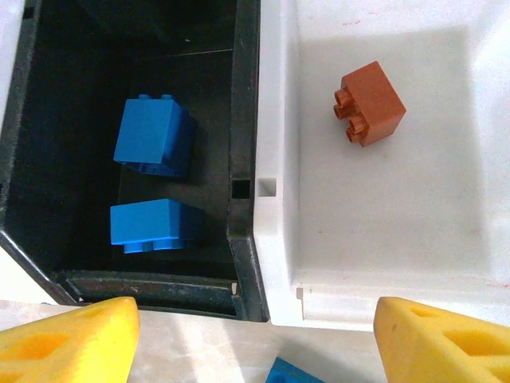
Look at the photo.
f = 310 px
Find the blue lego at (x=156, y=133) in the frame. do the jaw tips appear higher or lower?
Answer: lower
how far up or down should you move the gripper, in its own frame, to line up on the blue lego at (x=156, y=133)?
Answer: up: 2.7 centimeters
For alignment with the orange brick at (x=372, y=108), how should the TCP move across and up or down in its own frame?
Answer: right: 5.7 centimeters; up: 4.4 centimeters
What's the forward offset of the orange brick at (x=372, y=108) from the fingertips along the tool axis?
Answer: roughly 8.8 centimeters
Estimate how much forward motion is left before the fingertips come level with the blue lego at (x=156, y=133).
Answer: roughly 10.5 centimeters
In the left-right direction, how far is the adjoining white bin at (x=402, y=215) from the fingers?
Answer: right: 8.1 centimeters
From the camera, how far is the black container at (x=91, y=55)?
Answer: roughly 18.4 centimeters
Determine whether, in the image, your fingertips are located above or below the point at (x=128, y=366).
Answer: above
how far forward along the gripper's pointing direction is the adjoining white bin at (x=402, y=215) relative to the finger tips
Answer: roughly 8.1 centimeters
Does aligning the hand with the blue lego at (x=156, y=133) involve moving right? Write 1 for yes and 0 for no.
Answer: 0
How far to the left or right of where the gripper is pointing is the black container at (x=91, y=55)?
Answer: left: 9.7 centimeters
